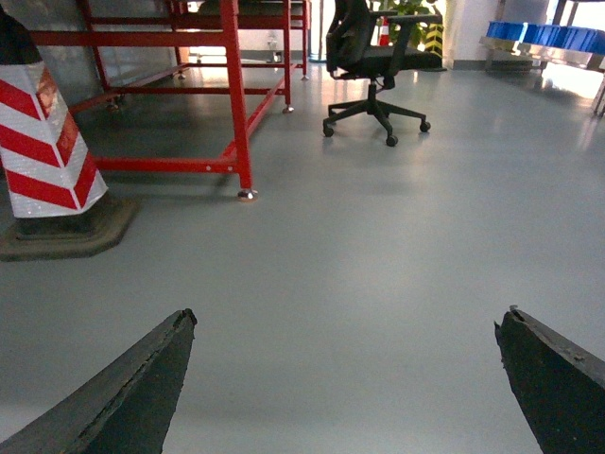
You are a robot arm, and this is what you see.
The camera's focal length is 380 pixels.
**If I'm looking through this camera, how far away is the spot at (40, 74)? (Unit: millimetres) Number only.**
1035

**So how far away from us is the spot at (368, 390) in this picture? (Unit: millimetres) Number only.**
748

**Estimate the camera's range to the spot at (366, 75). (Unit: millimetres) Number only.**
1988

